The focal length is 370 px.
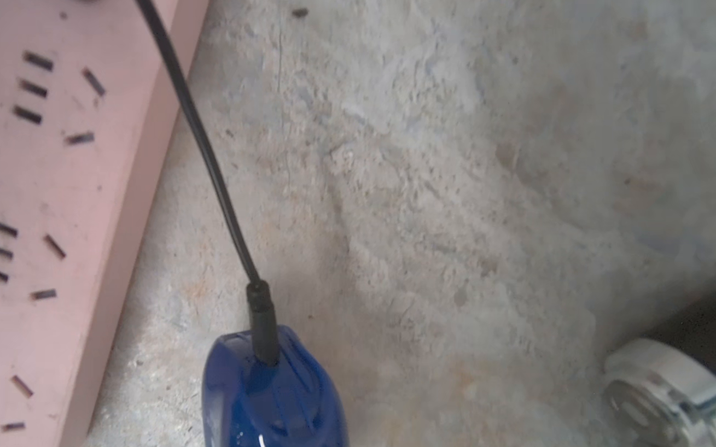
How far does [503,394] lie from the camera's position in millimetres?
146

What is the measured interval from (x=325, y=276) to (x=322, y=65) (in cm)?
6.5

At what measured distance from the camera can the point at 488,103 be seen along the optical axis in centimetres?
13.8

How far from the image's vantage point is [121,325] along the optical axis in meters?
0.117

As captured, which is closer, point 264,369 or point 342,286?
point 264,369

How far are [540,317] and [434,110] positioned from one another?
7.9 centimetres

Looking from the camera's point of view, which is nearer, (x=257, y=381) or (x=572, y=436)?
(x=257, y=381)

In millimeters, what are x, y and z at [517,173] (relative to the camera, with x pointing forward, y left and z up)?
(141, -51, 14)

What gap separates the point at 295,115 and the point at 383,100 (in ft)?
0.096

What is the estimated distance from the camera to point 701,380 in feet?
0.407

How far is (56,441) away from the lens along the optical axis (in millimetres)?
91

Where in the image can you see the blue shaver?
(272,413)

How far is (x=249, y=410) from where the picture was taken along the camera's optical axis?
0.078 meters

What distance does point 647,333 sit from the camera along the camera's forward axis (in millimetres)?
154

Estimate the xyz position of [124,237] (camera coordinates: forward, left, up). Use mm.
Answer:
(101, 71, -4)

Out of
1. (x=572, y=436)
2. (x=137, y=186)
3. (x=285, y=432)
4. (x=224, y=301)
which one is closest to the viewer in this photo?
(x=285, y=432)

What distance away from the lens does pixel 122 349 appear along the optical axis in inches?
4.63

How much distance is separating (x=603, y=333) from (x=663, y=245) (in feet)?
0.111
